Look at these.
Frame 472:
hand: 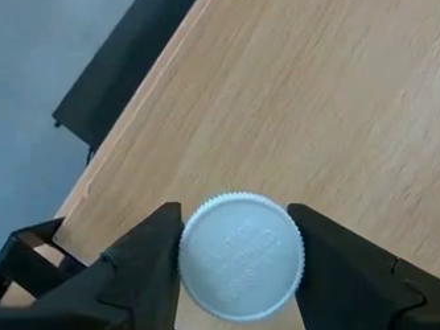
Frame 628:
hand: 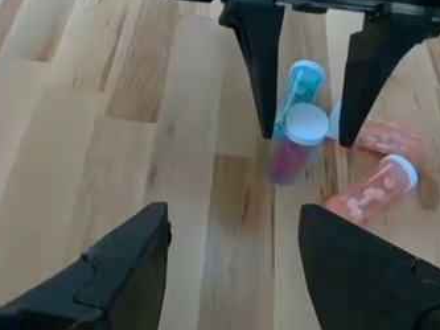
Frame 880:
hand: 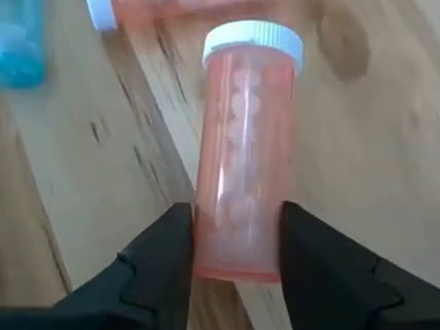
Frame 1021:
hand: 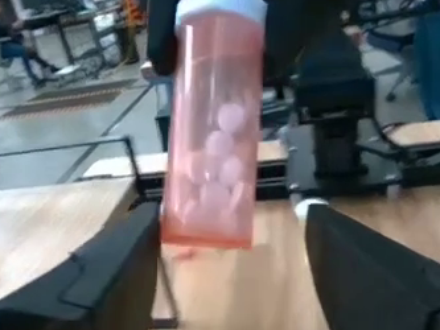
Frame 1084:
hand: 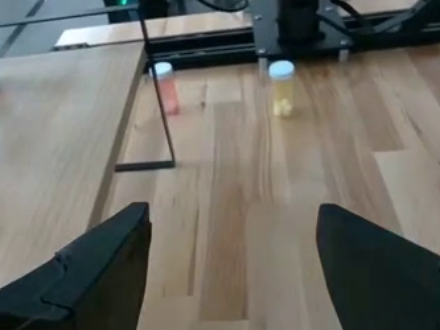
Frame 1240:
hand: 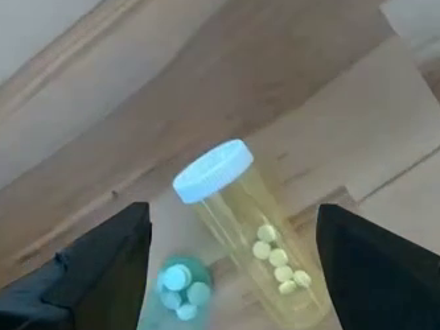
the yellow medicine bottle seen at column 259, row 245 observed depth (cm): 15.5
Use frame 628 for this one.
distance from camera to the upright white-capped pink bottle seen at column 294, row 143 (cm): 26.2
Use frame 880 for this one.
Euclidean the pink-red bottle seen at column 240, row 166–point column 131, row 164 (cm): 4.4
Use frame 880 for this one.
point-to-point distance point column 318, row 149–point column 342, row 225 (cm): 2.4
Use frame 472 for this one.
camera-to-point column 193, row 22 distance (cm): 15.0
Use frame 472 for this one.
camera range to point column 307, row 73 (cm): 14.6
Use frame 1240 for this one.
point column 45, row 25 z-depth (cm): 15.2
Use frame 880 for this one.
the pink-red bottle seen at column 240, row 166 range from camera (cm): 10.4
